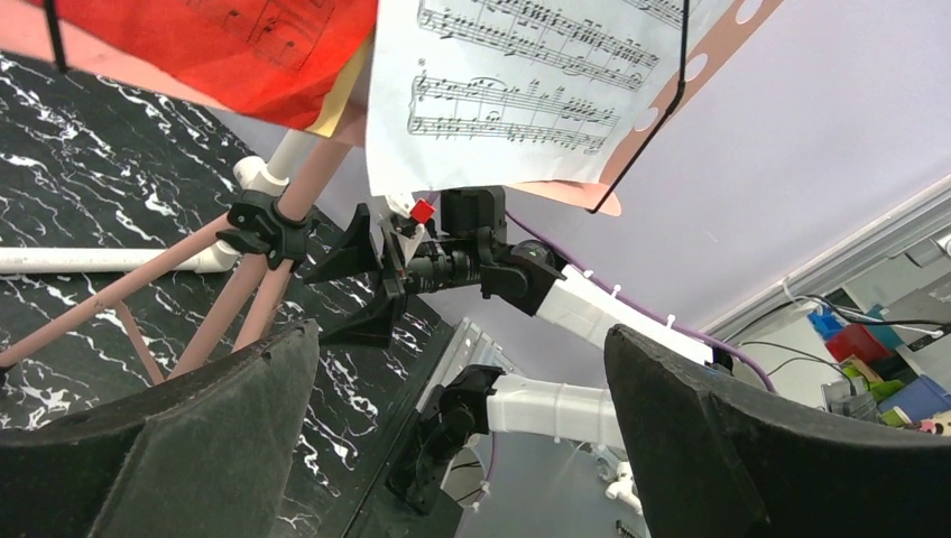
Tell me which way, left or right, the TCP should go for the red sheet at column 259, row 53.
left
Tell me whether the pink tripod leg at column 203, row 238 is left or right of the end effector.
left
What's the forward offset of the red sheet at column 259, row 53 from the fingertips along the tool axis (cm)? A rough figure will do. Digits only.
9
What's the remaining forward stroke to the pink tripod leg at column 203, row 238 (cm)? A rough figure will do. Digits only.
15
